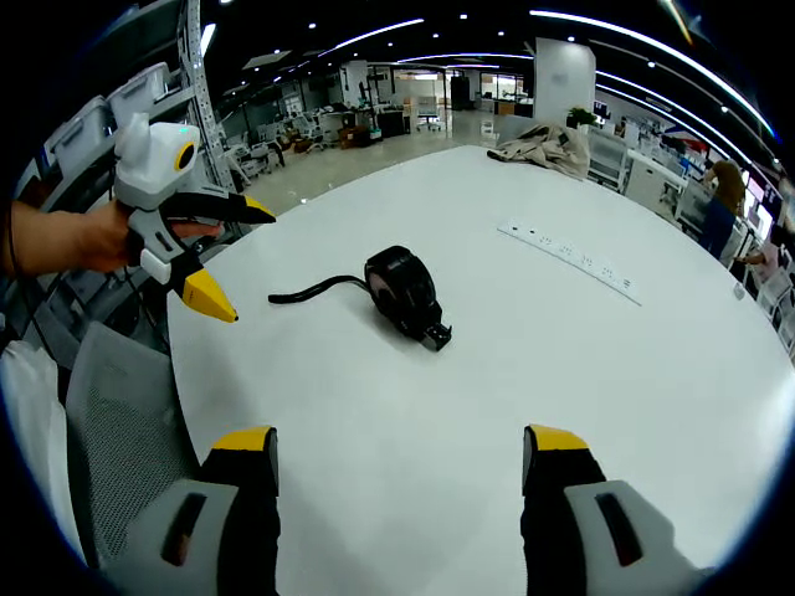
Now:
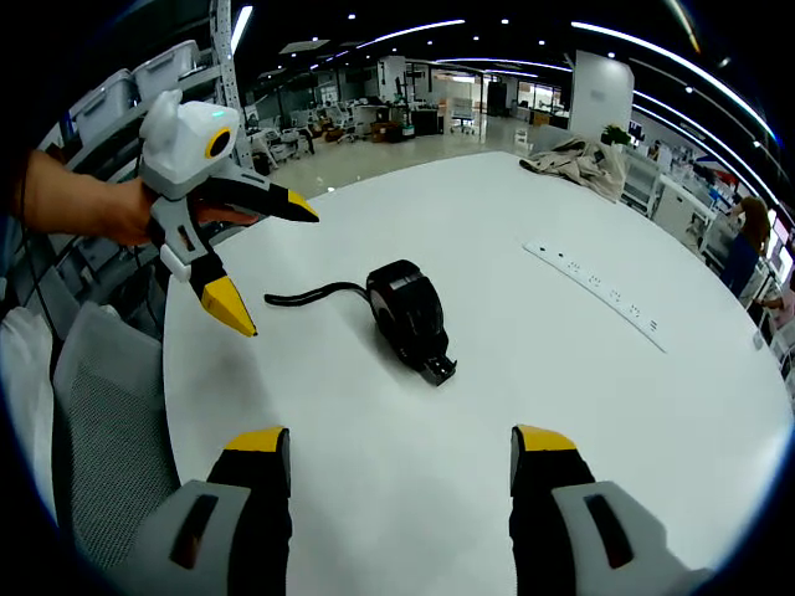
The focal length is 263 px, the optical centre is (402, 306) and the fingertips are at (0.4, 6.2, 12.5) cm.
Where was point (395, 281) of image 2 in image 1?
[391, 263]
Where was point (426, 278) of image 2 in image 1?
[417, 258]
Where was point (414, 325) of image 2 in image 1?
[412, 298]
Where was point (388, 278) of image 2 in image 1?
[384, 261]
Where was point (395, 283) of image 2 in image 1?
[391, 264]
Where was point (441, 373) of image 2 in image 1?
[439, 338]
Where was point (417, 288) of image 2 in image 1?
[411, 267]
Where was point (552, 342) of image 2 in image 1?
[533, 305]
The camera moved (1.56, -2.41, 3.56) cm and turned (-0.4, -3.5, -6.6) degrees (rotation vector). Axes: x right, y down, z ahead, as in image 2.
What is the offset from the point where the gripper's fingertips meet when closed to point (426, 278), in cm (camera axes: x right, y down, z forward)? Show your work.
Same point in image 1: (417, 258)
Lens distortion: too large to triangulate
Depth ≈ 22.6 cm
Right of the camera = (x − centre x) × depth ÷ focal length = (426 − 402) × 22.6 ÷ 263 = 2.1 cm
Down from the camera = (y − centre y) × depth ÷ focal length = (278 − 306) × 22.6 ÷ 263 = -2.4 cm
Offset = (right, down, depth) − fingertips = (2.1, -2.4, 22.6) − (0.4, 6.2, 12.5) = (1.7, -8.6, 10.1) cm
Is that point where the fingertips would close? no
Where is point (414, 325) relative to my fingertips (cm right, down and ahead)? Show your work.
Same point in image 1: (412, 298)
Lens distortion: small
Without the rotation = (412, 298) rotated by (0.4, 3.5, 6.6) degrees = (429, 298)
Parallax in y = 298 − 325 = -27 px
Pixels from centre = 298 − 306 = -8 px
Depth = (focal length × move down − pixels from centre × move ahead) ÷ parallax = (263 × (-2.41) − (-8) × 3.56) ÷ (-27) = (-633.83 − (-28.48)) ÷ (-27) = -605.35 ÷ (-27) = 22.4 cm
Right of the camera = (x − centre x) × depth ÷ focal length = (414 − 402) × 22.4 ÷ 263 = 1.0 cm
Down from the camera = (y − centre y) × depth ÷ focal length = (325 − 306) × 22.4 ÷ 263 = 1.6 cm
Offset = (right, down, depth) − fingertips = (1.0, 1.6, 22.4) − (0.4, 6.2, 12.5) = (0.6, -4.6, 9.9) cm
Is that point where the fingertips would close? no
